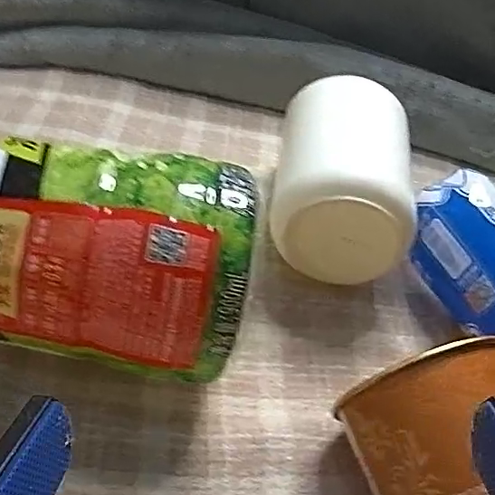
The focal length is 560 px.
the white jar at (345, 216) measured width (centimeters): 6.5
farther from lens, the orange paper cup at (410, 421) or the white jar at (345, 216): white jar
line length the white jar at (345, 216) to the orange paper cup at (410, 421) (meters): 0.102
